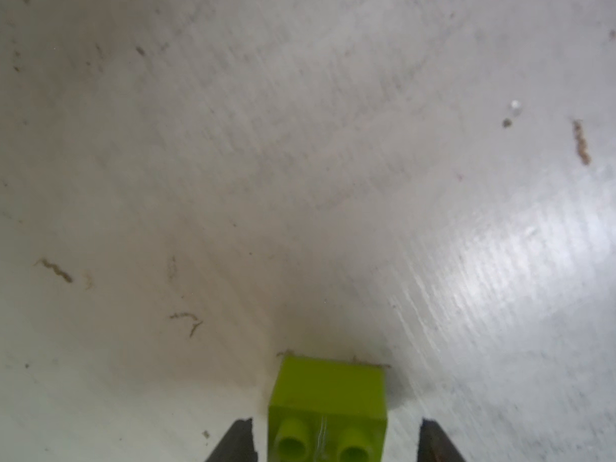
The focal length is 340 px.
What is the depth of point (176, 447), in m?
0.12
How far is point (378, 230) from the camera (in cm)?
9.0
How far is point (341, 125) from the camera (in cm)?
8.2
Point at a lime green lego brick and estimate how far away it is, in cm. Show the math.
Location: (326, 444)
Edges: (268, 428), (384, 443)
Apparent size = √((384 - 268)² + (443 - 428)²) = 117 px
Actual size ≈ 3.1 cm
Depth = focal length × actual size / apparent size = 340 × 3.1 / 117 = 9.0 cm
